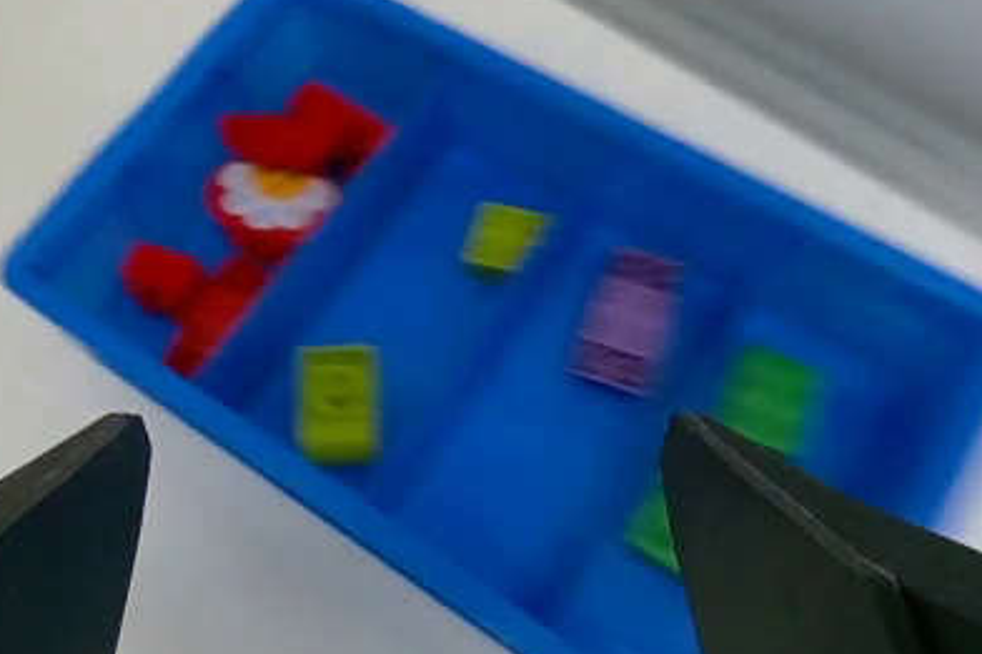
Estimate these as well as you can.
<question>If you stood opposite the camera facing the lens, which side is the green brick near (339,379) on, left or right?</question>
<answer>right</answer>
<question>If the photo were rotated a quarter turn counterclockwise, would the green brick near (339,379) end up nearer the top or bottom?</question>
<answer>bottom</answer>
